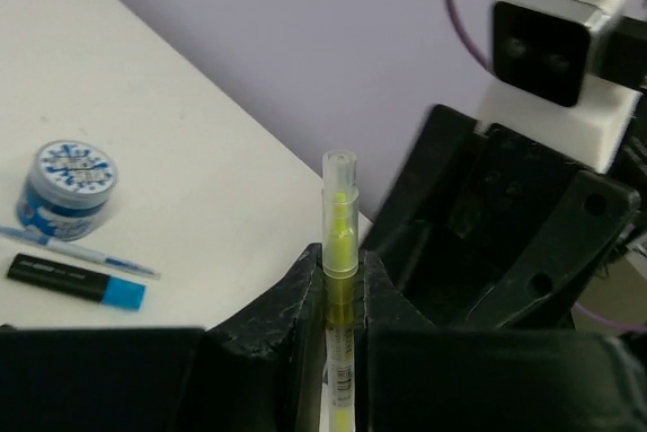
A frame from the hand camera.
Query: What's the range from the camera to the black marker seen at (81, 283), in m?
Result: 0.378 metres
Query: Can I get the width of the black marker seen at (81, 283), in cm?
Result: 2.4 centimetres
